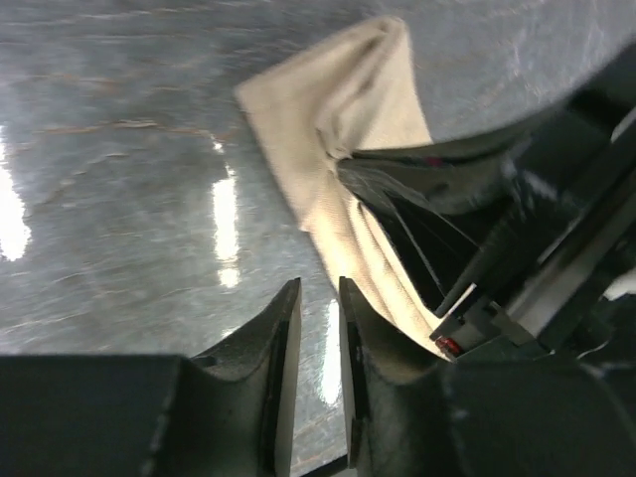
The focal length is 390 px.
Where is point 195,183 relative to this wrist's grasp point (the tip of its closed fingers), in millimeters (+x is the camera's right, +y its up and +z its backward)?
(-59, 46, -35)

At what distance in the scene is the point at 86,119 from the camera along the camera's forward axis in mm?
153

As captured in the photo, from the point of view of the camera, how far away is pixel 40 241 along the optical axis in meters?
0.162

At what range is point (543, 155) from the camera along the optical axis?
0.239 feet

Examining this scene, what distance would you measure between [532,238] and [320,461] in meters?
0.330

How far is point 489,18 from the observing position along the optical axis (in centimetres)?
23.0

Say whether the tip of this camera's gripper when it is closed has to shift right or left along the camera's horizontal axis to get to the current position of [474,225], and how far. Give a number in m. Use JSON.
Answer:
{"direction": "right", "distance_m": 0.041}

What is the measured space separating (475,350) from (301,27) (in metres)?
0.155

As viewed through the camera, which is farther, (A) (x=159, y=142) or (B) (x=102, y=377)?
(A) (x=159, y=142)

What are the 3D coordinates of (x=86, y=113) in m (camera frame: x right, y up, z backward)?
(-0.093, 0.050, -0.152)

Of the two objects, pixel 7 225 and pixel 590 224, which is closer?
pixel 590 224

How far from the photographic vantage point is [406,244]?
16.9 cm

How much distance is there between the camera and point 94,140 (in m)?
0.157

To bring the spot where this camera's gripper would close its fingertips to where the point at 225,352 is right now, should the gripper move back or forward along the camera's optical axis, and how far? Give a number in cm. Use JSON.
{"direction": "back", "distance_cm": 6.8}

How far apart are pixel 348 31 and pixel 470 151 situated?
0.107 m

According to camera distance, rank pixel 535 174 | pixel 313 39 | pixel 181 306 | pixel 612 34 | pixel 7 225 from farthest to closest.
pixel 612 34 > pixel 181 306 > pixel 313 39 > pixel 7 225 > pixel 535 174

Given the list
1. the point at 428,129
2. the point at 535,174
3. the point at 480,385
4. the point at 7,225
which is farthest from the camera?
the point at 428,129

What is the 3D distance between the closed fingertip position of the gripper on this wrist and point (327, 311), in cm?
12.0

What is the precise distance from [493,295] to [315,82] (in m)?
0.130

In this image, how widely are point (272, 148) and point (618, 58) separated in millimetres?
144

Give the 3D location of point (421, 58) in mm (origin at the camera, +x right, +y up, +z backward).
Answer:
(55, 103, -218)

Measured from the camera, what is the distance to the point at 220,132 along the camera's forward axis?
7.10 inches

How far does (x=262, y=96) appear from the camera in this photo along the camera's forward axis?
0.596ft

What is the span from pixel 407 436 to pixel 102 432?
3.1 cm

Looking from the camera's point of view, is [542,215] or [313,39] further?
[313,39]

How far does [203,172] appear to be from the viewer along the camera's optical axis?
184 millimetres

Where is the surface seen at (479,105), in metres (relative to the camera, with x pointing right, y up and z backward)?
(0.103, 0.089, -0.256)
